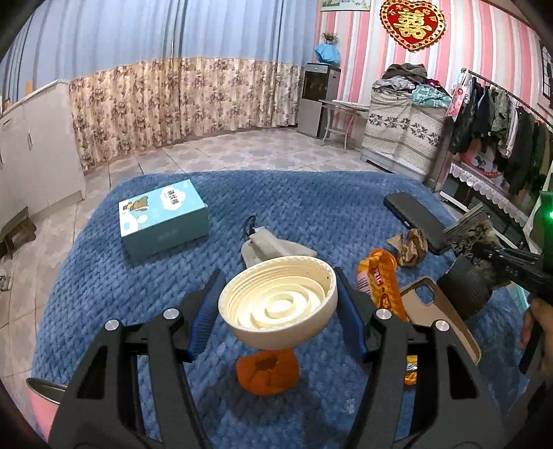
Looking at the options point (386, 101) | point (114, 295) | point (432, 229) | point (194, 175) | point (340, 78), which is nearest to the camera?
point (114, 295)

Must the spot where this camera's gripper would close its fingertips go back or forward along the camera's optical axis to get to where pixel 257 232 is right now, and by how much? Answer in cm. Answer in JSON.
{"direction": "forward", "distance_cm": 11.0}

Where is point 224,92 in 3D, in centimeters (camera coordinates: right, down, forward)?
(-58.7, -143.6, 205.6)

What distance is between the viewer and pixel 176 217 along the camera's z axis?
220 millimetres

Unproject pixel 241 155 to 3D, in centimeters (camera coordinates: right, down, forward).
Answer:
(-31.4, -58.5, 185.8)

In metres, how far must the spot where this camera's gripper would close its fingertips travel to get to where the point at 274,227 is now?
0.160

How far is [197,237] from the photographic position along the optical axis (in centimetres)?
25.4

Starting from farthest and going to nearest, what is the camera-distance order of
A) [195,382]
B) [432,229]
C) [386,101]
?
[386,101] → [432,229] → [195,382]

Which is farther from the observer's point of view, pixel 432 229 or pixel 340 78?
pixel 340 78

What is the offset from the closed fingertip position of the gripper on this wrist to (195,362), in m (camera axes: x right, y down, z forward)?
(-0.068, 0.086, 0.010)

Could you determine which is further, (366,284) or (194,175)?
(194,175)

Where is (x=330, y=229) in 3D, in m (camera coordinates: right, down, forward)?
(0.076, 0.014, 0.298)

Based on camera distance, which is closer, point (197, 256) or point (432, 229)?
point (197, 256)

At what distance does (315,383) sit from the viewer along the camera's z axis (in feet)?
0.448

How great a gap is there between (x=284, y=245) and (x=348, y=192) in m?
0.199

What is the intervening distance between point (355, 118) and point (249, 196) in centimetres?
239.0

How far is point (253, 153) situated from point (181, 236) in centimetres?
179.6

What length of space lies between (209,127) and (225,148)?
498 millimetres

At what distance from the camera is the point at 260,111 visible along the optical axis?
2.481 metres

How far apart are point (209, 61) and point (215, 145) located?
972 mm

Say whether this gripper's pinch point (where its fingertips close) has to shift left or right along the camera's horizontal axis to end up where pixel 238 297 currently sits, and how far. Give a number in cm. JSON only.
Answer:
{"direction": "left", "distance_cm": 1.8}

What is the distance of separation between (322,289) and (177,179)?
354 millimetres

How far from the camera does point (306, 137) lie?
2.568 meters

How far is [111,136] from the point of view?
1471 mm

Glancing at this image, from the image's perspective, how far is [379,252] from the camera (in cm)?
18.0

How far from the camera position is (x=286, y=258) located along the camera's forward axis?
0.118m

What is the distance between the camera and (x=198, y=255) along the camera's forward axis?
235mm
